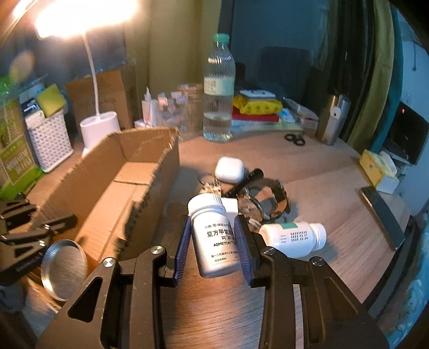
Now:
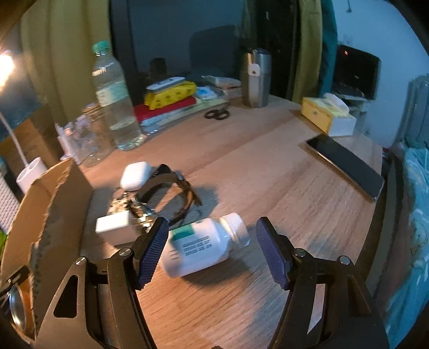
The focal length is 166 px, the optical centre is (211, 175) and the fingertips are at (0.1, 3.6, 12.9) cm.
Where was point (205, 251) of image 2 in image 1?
[303, 241]
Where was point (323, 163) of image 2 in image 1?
[368, 210]
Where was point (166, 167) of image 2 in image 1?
[260, 172]
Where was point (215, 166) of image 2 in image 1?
[295, 185]
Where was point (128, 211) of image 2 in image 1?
[237, 200]
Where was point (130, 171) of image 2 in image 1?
[225, 163]
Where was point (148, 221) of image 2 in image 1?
[251, 213]
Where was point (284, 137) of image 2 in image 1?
[346, 179]
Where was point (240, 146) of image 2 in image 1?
[315, 176]
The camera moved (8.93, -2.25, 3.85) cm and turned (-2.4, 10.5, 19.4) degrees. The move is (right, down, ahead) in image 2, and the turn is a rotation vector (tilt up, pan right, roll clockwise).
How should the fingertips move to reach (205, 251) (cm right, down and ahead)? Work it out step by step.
Same point in image 1: (303, 241)
Lens distortion: too large to triangulate
Depth: about 11.8 cm
Right of the camera: about -0.5 cm
Down from the camera: about 5.8 cm
Offset = (right, down, depth) - fingertips = (-0.5, 5.8, 11.8) - (0.1, 3.6, 12.9) = (-0.6, 2.2, -1.1) cm
Between the fingers? maybe
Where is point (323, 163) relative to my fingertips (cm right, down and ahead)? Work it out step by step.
Same point in image 1: (368, 210)
Lens distortion: too large to triangulate
Depth: about 22.9 cm
Right of the camera: about 18.5 cm
Down from the camera: about -2.0 cm
Offset = (right, down, depth) - fingertips = (18.5, -2.0, 22.9) - (0.1, 3.6, 12.9) = (18.4, -5.6, 10.0) cm
Between the fingers? no
